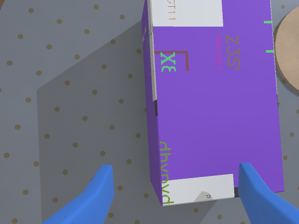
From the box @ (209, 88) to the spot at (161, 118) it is 3.8 cm.
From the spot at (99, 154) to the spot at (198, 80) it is 11.8 cm.
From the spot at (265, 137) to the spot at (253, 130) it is 1.1 cm.
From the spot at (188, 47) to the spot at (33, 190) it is 17.7 cm.
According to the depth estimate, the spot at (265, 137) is 17.9 cm from the camera.
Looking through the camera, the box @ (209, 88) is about 17.6 cm away.
